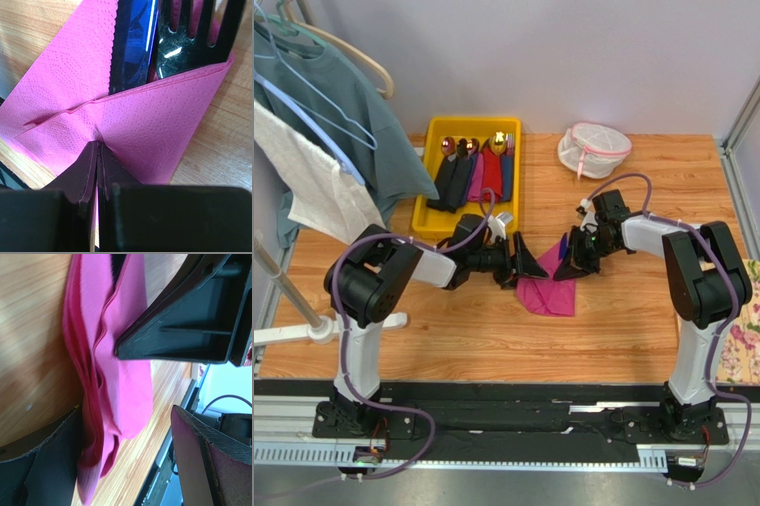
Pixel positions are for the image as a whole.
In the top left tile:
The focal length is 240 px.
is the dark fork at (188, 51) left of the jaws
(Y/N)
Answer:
N
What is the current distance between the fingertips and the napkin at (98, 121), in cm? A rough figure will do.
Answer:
3
